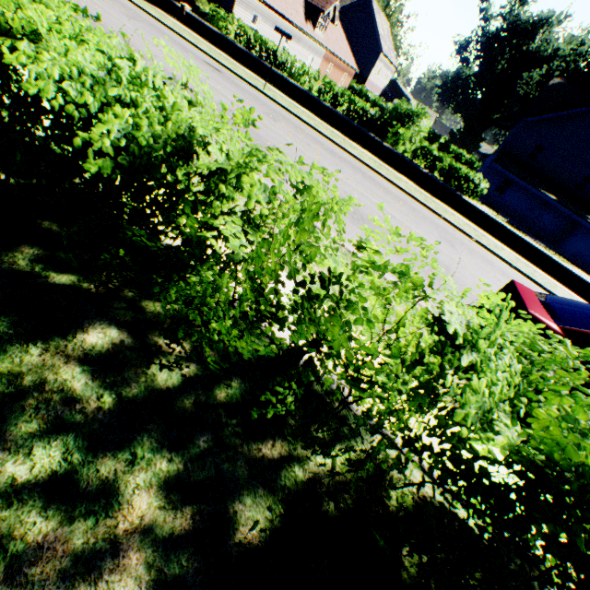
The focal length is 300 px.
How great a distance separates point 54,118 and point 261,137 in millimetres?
7544

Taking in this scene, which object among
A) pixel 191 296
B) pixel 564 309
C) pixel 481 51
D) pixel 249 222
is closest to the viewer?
pixel 249 222

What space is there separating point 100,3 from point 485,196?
110 feet

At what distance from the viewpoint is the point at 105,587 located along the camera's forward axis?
5.04 feet

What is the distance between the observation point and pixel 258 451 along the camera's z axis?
2373mm

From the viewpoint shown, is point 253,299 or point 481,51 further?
point 481,51

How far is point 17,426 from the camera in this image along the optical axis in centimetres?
182

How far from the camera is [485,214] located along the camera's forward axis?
1469 centimetres

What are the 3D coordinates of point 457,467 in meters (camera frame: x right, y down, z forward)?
(0.95, 1.01, 1.72)

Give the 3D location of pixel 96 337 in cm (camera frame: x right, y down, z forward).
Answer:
(-163, 35, 242)

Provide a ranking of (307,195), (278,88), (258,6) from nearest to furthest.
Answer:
1. (307,195)
2. (278,88)
3. (258,6)

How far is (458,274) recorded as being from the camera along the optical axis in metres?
8.12

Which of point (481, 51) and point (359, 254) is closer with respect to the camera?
point (359, 254)

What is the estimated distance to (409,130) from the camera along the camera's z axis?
16625 mm

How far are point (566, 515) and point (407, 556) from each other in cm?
132

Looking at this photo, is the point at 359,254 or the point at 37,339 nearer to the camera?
the point at 37,339

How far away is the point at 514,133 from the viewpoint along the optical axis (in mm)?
28516

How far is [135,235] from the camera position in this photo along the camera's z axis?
227 centimetres

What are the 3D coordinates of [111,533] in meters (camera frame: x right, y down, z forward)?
(-1.05, 1.36, 1.68)

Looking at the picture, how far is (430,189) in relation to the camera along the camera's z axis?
15430 millimetres

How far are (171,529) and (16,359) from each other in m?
1.57

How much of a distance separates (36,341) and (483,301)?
330cm

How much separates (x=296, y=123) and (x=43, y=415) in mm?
13931
